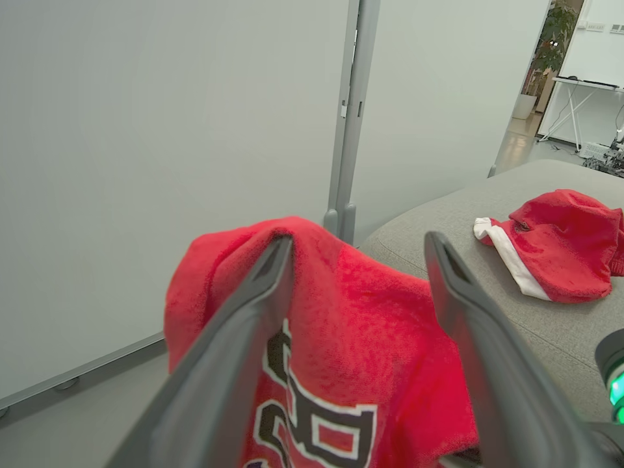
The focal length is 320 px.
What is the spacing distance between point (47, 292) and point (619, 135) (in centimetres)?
273.5

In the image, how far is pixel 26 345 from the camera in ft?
1.61

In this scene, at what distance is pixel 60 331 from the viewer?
0.52 metres

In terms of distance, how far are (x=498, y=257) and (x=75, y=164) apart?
1.927 feet

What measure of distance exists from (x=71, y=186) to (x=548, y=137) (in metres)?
4.20

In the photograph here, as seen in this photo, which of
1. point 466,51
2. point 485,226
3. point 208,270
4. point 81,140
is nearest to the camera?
point 208,270

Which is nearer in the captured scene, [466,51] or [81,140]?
[81,140]

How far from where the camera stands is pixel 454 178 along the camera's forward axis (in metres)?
1.14

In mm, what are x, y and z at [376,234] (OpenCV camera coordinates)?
(112, 1, 542)

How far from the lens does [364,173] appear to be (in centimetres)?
81.2

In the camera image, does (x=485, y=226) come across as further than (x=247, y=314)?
Yes

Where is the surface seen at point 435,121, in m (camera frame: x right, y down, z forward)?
(0.372, -0.340, 0.900)

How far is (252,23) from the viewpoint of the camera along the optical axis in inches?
18.93

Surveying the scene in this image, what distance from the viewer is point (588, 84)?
264.1 cm

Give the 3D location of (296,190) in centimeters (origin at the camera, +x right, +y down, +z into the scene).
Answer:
(-3.1, -9.5, 69.4)

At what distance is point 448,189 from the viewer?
3.783 ft

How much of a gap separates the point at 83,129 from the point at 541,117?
430.1cm

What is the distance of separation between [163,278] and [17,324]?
196 mm

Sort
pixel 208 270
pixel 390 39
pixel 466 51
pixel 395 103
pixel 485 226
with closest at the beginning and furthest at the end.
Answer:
pixel 208 270
pixel 485 226
pixel 390 39
pixel 395 103
pixel 466 51

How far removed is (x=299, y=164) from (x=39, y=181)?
40.6cm

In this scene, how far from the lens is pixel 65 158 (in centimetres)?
42.1

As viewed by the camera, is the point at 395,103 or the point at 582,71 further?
the point at 582,71

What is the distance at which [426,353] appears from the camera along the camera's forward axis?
12.9 centimetres
